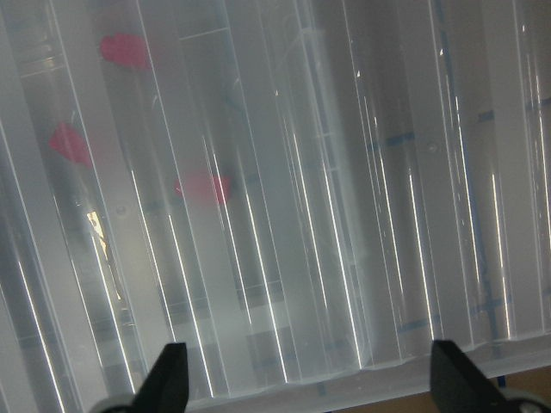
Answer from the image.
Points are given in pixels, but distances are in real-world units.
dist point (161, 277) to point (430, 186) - 9.1 inches.
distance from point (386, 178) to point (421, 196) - 1.3 inches.
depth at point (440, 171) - 12.6 inches.
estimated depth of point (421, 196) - 12.7 inches.
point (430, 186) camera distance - 12.6 inches.
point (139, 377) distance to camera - 13.4 inches.
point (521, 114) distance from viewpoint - 12.3 inches.
